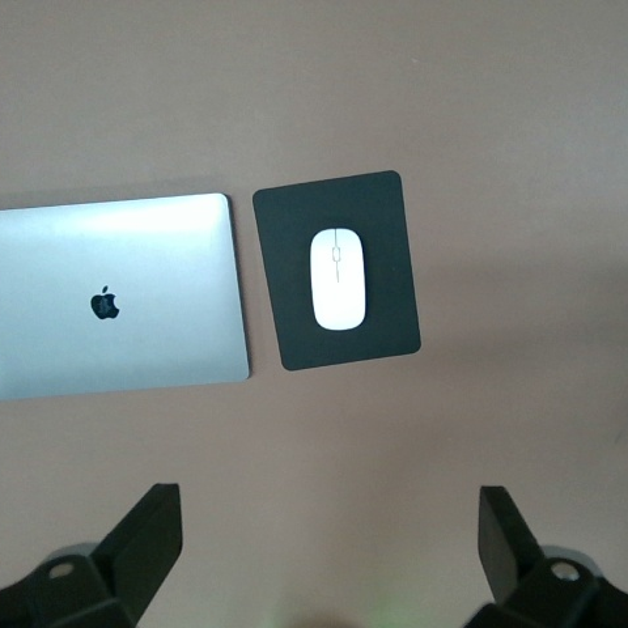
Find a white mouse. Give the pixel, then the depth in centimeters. (339,278), 55.8 cm
